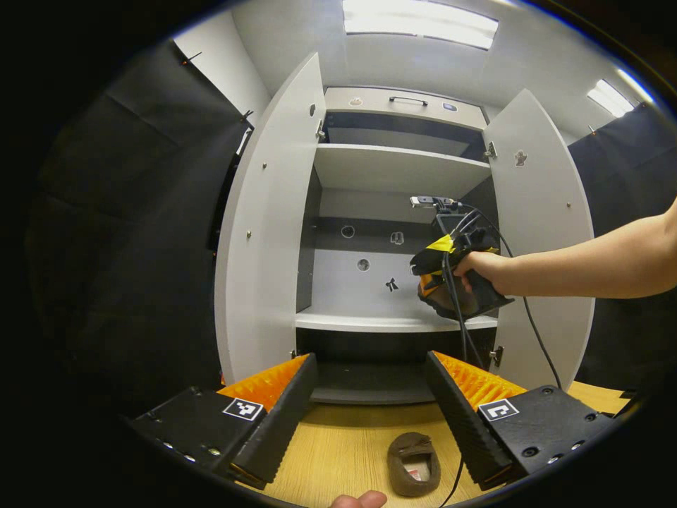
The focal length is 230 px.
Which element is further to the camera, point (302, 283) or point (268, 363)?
point (302, 283)

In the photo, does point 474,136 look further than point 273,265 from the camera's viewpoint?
Yes

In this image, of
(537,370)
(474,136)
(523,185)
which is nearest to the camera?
(537,370)

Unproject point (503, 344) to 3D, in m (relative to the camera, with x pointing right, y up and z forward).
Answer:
(0.396, -0.262, 0.407)

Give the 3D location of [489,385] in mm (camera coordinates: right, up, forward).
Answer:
(73, -78, 77)

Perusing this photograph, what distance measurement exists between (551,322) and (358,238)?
60.3cm

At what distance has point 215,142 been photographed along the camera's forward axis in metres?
0.908

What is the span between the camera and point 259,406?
7.3 cm

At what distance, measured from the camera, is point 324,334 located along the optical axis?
727 mm

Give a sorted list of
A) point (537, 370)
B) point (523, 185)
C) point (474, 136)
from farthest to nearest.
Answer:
point (474, 136), point (523, 185), point (537, 370)

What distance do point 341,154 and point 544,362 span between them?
29.61 inches

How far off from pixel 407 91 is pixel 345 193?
0.496 m

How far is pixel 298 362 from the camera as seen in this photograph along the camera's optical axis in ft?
0.461

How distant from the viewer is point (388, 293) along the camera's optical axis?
69.4 cm

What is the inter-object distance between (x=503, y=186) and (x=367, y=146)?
1.265 ft

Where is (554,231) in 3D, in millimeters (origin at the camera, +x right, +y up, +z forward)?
(404, 52, 279)

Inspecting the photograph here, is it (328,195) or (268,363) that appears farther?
(328,195)

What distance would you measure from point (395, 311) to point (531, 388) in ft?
1.604

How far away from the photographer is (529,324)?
329 mm

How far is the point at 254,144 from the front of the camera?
0.242m

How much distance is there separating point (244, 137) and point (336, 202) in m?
0.935

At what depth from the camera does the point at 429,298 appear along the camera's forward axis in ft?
1.364

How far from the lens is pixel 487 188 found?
54.3 centimetres
